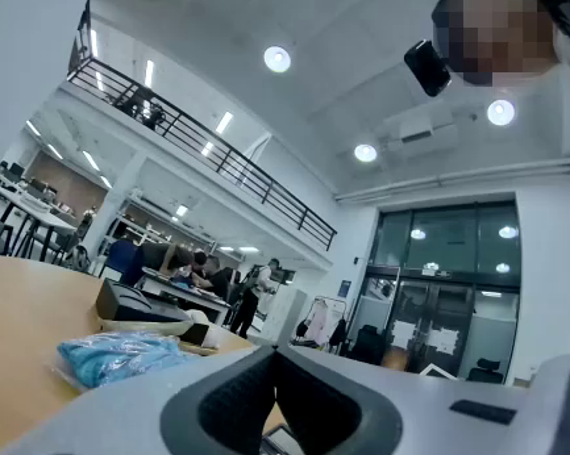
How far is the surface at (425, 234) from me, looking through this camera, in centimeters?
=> The camera is 468.7 cm from the surface at (425, 234).
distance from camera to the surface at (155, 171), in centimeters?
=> That's 350.7 cm.
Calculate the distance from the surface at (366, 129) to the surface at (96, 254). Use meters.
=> 6.005 m or so.
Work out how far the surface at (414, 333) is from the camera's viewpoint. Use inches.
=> Roughly 148.5 in.
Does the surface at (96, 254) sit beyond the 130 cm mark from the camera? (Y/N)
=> Y
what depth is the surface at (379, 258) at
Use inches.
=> It's 209.1 in away.
